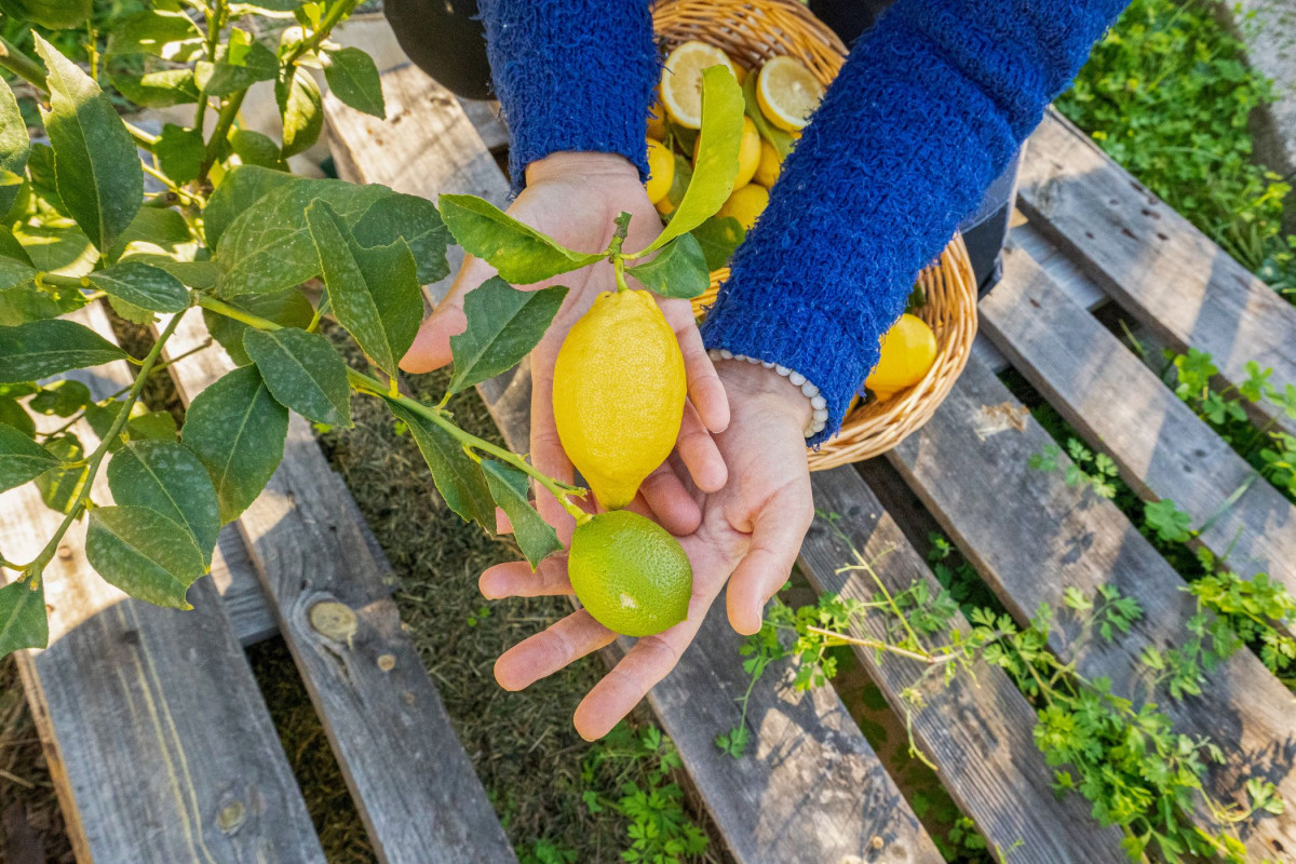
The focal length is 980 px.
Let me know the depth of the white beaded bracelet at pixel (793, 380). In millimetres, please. Around 520 millimetres
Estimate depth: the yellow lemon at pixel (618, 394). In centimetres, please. Around 39.5 centimetres
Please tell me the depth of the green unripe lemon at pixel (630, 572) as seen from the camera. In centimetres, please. Around 36.6 centimetres
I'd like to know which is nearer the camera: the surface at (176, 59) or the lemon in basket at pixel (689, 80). The surface at (176, 59)
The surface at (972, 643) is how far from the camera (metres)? Around 0.644 metres
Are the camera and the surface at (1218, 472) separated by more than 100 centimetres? Nope
